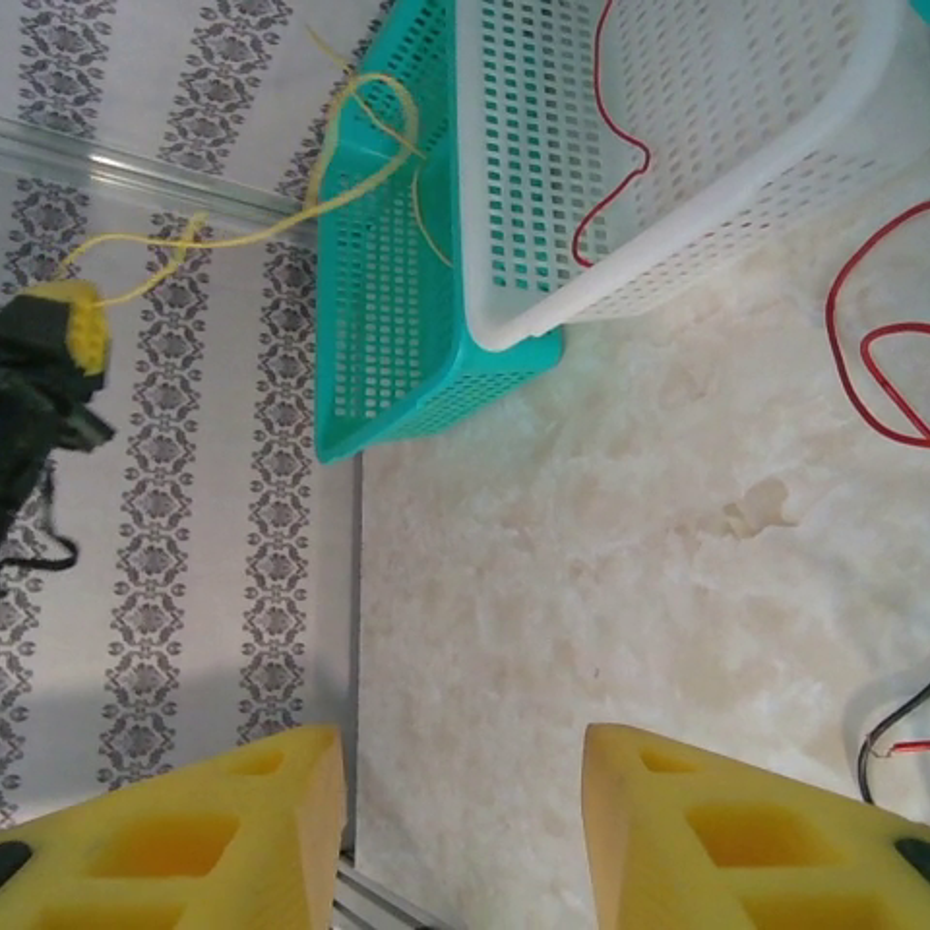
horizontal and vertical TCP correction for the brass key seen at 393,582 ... no brass key in this image
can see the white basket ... true
